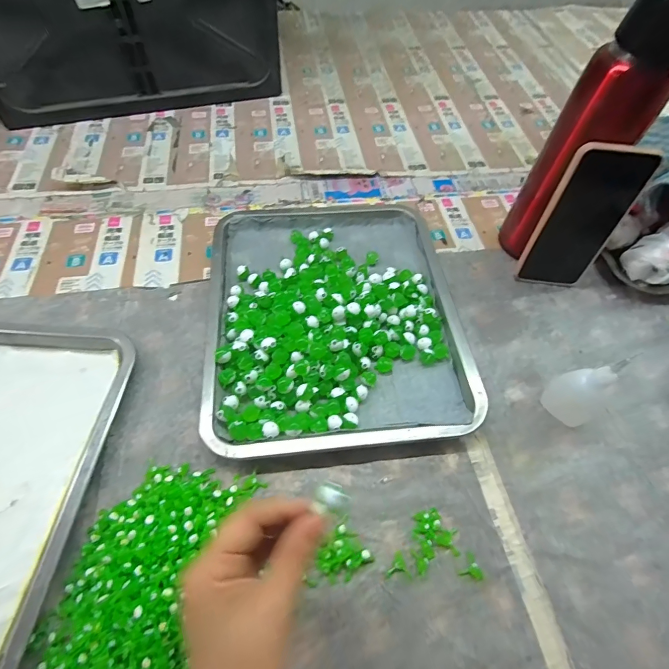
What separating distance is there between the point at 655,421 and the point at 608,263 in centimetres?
19.5

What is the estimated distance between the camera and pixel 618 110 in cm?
35.1

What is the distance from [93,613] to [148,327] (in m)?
0.25

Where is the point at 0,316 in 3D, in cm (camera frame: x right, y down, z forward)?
(-35.0, -1.9, 41.0)

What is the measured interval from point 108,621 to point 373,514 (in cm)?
20.1

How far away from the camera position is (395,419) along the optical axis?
369 mm

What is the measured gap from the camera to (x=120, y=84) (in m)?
0.59

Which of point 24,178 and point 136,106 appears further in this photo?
point 136,106

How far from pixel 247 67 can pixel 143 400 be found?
1.811ft

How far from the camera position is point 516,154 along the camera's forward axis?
617 millimetres

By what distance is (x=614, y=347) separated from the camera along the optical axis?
1.417ft

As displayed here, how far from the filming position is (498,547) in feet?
1.04

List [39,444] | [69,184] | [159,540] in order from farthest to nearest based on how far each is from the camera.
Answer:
[69,184]
[39,444]
[159,540]

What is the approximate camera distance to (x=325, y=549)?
0.30 m

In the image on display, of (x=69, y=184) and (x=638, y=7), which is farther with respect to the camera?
(x=69, y=184)

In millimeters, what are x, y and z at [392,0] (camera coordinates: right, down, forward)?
(248, -1437, 1684)

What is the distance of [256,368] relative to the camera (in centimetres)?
37.7

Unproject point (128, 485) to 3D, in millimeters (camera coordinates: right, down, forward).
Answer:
(-175, 128, 333)

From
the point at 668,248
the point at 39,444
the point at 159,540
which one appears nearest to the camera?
the point at 159,540

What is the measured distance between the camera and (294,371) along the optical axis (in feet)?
1.20

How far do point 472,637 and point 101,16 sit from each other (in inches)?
31.28

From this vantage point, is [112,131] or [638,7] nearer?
[638,7]

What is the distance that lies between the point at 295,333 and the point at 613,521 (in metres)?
0.32
